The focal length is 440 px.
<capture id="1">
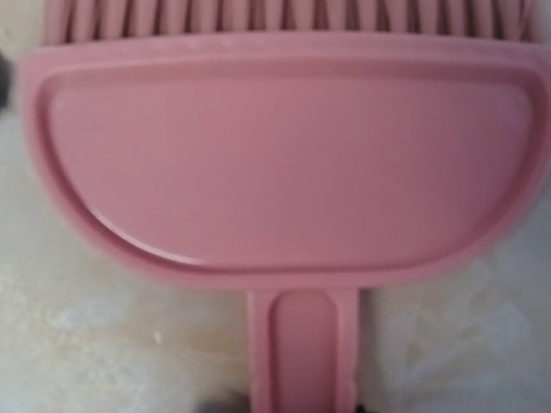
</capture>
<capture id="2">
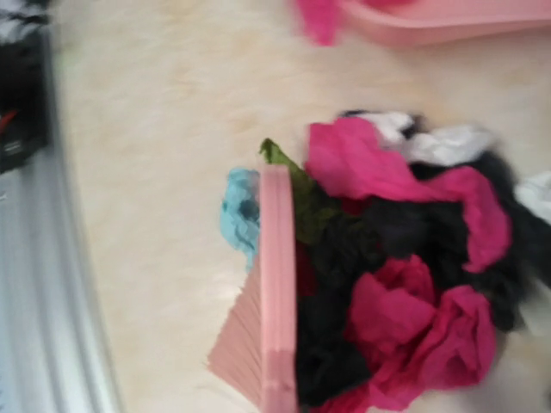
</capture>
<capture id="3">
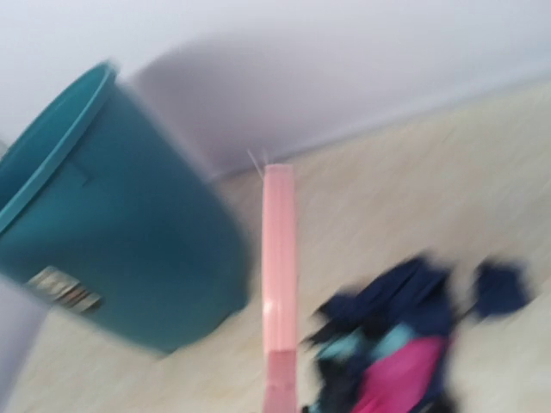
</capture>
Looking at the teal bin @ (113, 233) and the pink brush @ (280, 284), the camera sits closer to the pink brush.
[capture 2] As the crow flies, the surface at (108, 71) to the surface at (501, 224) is 32.5 centimetres.
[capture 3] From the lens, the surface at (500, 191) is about 38.5 centimetres away.
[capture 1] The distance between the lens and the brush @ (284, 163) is 8.7 centimetres.
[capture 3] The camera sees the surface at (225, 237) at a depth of 46.1 centimetres.
